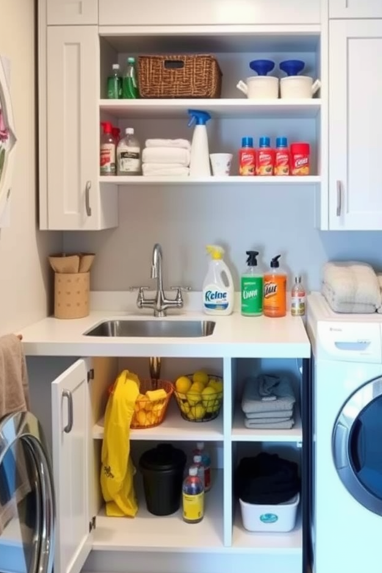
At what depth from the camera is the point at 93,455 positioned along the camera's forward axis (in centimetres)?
231

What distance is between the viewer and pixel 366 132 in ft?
7.75

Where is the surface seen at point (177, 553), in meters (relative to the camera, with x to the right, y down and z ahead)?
(-0.05, 0.95, 2.31)

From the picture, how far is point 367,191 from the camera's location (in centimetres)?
239

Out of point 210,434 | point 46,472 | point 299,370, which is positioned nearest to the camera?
point 46,472

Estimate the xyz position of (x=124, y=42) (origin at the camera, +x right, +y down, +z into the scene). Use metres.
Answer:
(-0.27, -1.00, 2.60)

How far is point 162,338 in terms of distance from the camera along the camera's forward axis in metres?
2.32

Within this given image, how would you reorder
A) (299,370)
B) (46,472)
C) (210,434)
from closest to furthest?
(46,472) < (210,434) < (299,370)

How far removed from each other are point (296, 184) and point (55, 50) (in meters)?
1.12

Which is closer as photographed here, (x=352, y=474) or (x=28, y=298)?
(x=352, y=474)

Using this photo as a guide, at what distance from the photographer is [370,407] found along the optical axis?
80.5 inches

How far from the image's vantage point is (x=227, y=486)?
2247 millimetres

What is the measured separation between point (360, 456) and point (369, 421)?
12cm

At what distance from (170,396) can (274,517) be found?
61 centimetres

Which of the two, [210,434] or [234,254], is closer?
[210,434]

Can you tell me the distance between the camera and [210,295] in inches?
106

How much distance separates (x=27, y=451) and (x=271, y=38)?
5.78 ft

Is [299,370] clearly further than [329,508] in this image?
Yes

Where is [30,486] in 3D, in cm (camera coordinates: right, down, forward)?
(-47, 59, 194)

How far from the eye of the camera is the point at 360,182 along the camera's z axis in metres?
2.39

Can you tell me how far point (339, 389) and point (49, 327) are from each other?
44.0 inches

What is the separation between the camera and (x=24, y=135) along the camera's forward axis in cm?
241

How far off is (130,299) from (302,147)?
3.31 ft
